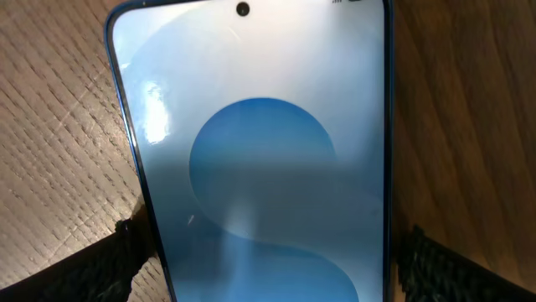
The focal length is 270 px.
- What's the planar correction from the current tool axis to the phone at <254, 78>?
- Move 0.003 m left and 0.057 m up.
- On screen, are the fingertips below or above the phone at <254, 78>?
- The fingertips appear below the phone at <254, 78> in the camera image.
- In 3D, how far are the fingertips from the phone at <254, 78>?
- I'd put it at 0.058 m.
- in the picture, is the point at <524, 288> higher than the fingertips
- No.
